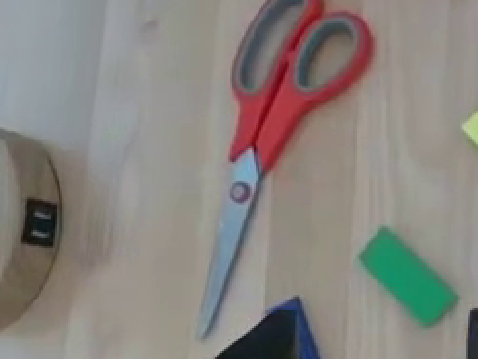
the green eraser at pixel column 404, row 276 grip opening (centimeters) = 2.2
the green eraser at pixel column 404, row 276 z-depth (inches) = 11.0
